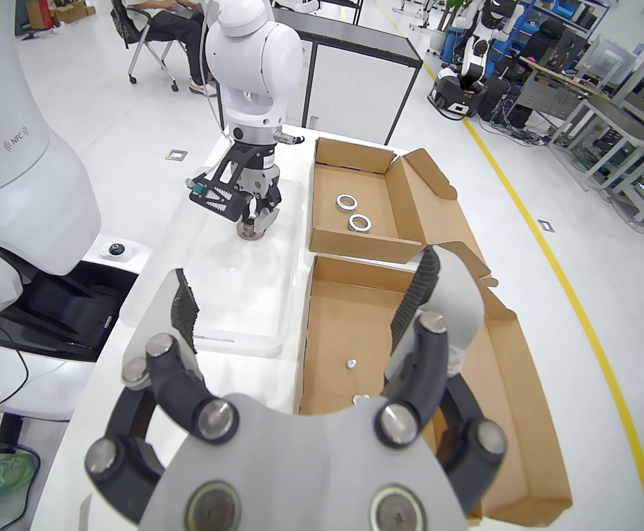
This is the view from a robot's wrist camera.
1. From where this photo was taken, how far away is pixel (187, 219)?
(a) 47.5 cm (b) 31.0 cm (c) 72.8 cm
(a) 47.5 cm
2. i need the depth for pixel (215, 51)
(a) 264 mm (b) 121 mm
(a) 264 mm
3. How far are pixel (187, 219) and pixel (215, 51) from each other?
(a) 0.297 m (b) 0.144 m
(a) 0.297 m
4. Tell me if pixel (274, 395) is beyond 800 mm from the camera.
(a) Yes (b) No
(b) No
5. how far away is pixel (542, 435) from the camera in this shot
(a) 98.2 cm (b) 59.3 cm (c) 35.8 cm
(c) 35.8 cm
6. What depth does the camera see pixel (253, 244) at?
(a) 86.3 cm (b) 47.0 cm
(b) 47.0 cm
